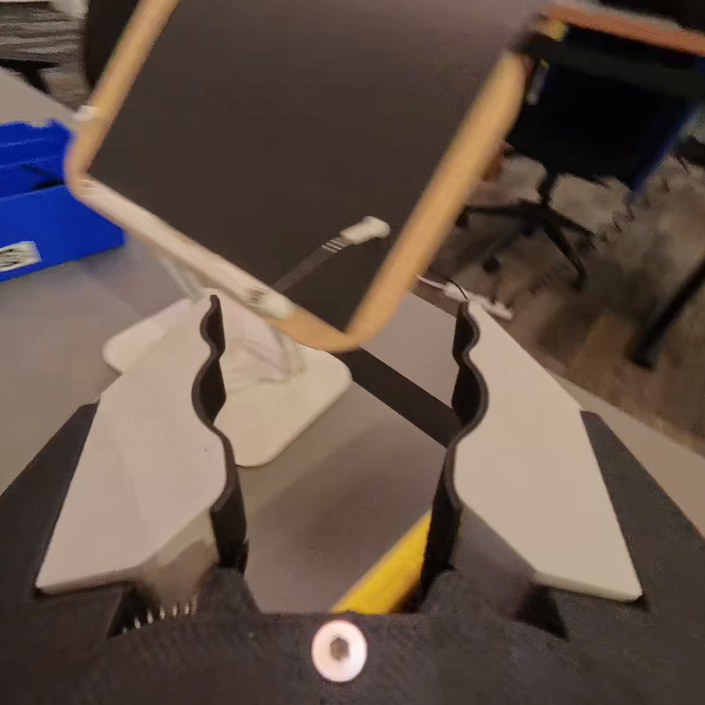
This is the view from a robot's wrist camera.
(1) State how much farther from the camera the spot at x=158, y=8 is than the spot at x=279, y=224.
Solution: Approximately 6.5 cm.
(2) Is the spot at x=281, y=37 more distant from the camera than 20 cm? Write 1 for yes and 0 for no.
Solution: 1
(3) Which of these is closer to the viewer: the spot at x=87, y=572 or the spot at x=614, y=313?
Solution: The spot at x=87, y=572.
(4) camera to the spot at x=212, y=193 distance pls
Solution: Approximately 32.7 cm.
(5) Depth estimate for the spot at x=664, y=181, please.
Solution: Approximately 308.1 cm.
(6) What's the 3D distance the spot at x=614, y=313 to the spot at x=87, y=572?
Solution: Approximately 215.5 cm.
